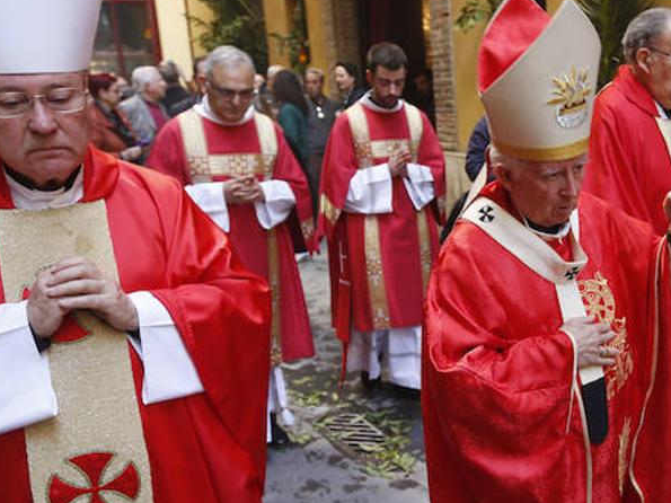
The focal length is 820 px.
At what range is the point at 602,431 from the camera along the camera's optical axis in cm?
197

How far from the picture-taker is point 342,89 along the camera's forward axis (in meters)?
8.67

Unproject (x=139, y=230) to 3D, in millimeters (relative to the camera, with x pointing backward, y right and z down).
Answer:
(-2091, -464, -44)

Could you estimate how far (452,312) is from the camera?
6.43 ft

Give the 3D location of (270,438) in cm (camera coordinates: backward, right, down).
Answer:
(-474, -37, 108)

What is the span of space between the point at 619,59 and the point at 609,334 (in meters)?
4.40

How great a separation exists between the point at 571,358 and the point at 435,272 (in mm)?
398

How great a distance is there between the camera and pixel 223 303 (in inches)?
79.7

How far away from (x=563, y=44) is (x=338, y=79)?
6867mm

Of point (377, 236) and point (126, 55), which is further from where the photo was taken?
point (126, 55)

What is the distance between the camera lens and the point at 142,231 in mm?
2094

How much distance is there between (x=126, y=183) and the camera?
2147 mm

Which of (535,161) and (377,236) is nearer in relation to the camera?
(535,161)

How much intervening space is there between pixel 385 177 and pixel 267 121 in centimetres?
81

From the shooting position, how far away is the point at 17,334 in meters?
1.86

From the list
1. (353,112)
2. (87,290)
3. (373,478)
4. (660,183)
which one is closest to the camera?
(87,290)

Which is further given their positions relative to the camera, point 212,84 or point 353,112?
point 353,112

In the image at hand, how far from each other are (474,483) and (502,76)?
97cm

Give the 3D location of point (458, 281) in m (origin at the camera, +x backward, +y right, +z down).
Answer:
(-1.99, 0.30, 0.07)

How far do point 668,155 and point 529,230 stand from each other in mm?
1534

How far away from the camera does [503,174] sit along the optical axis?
6.79 ft

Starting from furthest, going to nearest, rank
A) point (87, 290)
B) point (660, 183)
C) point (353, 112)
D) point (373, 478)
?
point (353, 112), point (373, 478), point (660, 183), point (87, 290)

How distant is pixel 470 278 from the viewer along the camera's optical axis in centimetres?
199
